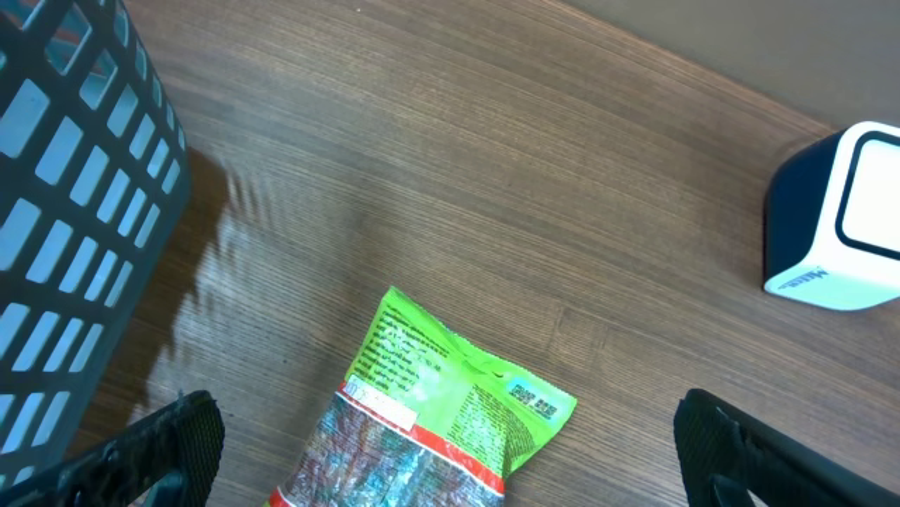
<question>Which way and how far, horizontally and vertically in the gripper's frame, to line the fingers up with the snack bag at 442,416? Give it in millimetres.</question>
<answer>left 4 millimetres; down 132 millimetres</answer>
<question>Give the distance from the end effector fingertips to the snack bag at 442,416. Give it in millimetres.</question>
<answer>186 millimetres</answer>
